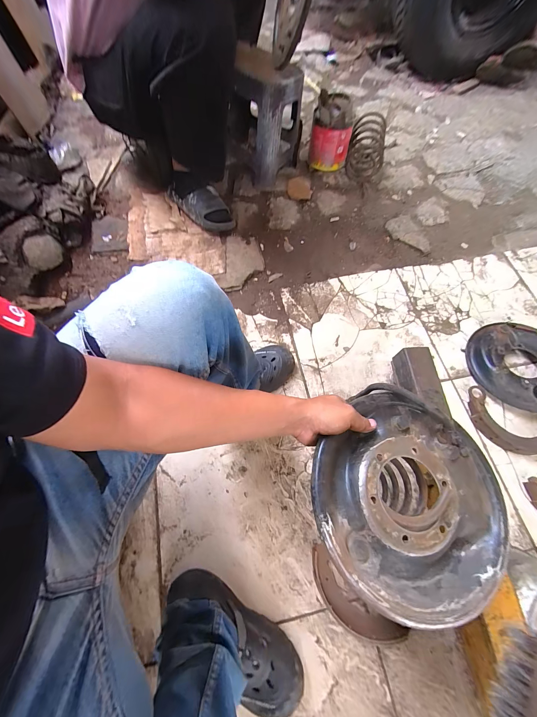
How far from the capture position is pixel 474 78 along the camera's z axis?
131.6 centimetres

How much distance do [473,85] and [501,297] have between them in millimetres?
1242

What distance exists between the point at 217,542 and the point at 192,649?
198 mm

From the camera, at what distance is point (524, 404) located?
2.300 ft

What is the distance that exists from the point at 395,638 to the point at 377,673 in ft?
0.256

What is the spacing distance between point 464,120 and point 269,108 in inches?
38.89

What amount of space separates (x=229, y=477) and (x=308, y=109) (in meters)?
1.560

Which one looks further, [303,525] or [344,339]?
[344,339]

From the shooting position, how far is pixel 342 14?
1539 millimetres

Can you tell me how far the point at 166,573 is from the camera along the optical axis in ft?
1.877

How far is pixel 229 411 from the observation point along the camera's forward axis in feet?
1.046

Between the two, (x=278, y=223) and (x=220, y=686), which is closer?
(x=220, y=686)

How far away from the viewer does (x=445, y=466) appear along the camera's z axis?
39.6 centimetres

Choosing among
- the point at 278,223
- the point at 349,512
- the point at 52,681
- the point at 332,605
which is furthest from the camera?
the point at 278,223

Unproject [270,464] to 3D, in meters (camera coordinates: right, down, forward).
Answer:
(0.004, 0.255, 0.665)

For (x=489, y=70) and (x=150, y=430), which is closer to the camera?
(x=150, y=430)

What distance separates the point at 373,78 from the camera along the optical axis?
136.0cm

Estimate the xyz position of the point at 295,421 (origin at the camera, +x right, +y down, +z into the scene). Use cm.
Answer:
(3.5, 8.2, 35.6)

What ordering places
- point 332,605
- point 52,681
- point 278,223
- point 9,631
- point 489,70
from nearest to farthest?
point 9,631 → point 52,681 → point 332,605 → point 278,223 → point 489,70

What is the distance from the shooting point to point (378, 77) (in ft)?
4.443

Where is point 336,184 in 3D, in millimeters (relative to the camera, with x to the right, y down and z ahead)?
(258, -664, 1050)

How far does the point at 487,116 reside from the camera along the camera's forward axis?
1.228m

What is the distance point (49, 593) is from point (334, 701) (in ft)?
1.869
